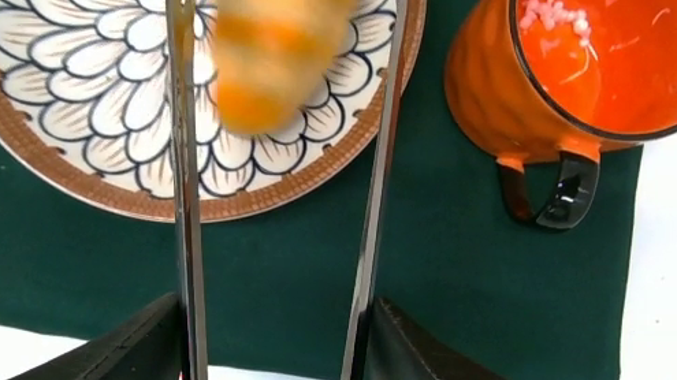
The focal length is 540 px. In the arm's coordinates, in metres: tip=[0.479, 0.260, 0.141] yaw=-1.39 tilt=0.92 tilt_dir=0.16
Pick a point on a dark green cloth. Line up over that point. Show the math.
Dark green cloth: pixel (257, 286)
Spot straight below the gripper: (279, 289)
Error right in the picture ≈ -0.010 m
Error up in the picture ≈ 0.002 m
Picture right, in the arm's axes = (cos(yaw), sin(yaw)) = (cos(-1.39), sin(-1.39)) = (0.180, -0.984)
Picture up, in the arm's axes = (-sin(yaw), cos(yaw)) = (0.984, 0.180)
Move = error right × picture right + error up × picture up = -0.010 × (0.180, -0.984) + 0.002 × (0.984, 0.180) = (0.000, 0.010) m
Target = tip + move = (0.479, 0.260) + (0.000, 0.010) = (0.479, 0.270) m
Distance to move = √(0.000² + 0.010²) = 0.010 m
Lined up before moving (within 0.02 m)? 0.010 < 0.02, so yes
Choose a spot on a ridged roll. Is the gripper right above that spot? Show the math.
Ridged roll: pixel (283, 26)
Spot straight below the gripper: (279, 289)
Error right in the picture ≈ 0.002 m
Error up in the picture ≈ 0.107 m
Picture right, in the arm's axes = (cos(yaw), sin(yaw)) = (cos(-1.39), sin(-1.39)) = (0.180, -0.984)
Picture up, in the arm's axes = (-sin(yaw), cos(yaw)) = (0.984, 0.180)
Move = error right × picture right + error up × picture up = 0.002 × (0.180, -0.984) + 0.107 × (0.984, 0.180) = (0.106, 0.017) m
Target = tip + move = (0.479, 0.260) + (0.106, 0.017) = (0.585, 0.277) m
Distance to move = √(0.106² + 0.017²) = 0.107 m
Lined up (within 0.02 m)? 0.107 ≥ 0.02, so no
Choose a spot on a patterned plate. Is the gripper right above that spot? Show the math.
Patterned plate: pixel (52, 67)
Spot straight below the gripper: (279, 289)
Error right in the picture ≈ -0.104 m
Error up in the picture ≈ 0.102 m
Picture right, in the arm's axes = (cos(yaw), sin(yaw)) = (cos(-1.39), sin(-1.39)) = (0.180, -0.984)
Picture up, in the arm's axes = (-sin(yaw), cos(yaw)) = (0.984, 0.180)
Move = error right × picture right + error up × picture up = -0.104 × (0.180, -0.984) + 0.102 × (0.984, 0.180) = (0.082, 0.121) m
Target = tip + move = (0.479, 0.260) + (0.082, 0.121) = (0.561, 0.381) m
Distance to move = √(0.082² + 0.121²) = 0.146 m
Lined up (within 0.02 m)? 0.146 ≥ 0.02, so no
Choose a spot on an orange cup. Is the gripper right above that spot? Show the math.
Orange cup: pixel (571, 52)
Spot straight below the gripper: (279, 289)
Error right in the picture ≈ 0.140 m
Error up in the picture ≈ 0.113 m
Picture right, in the arm's axes = (cos(yaw), sin(yaw)) = (cos(-1.39), sin(-1.39)) = (0.180, -0.984)
Picture up, in the arm's axes = (-sin(yaw), cos(yaw)) = (0.984, 0.180)
Move = error right × picture right + error up × picture up = 0.140 × (0.180, -0.984) + 0.113 × (0.984, 0.180) = (0.136, -0.117) m
Target = tip + move = (0.479, 0.260) + (0.136, -0.117) = (0.615, 0.143) m
Distance to move = √(0.136² + (-0.117)²) = 0.179 m
Lined up (within 0.02 m)? 0.179 ≥ 0.02, so no
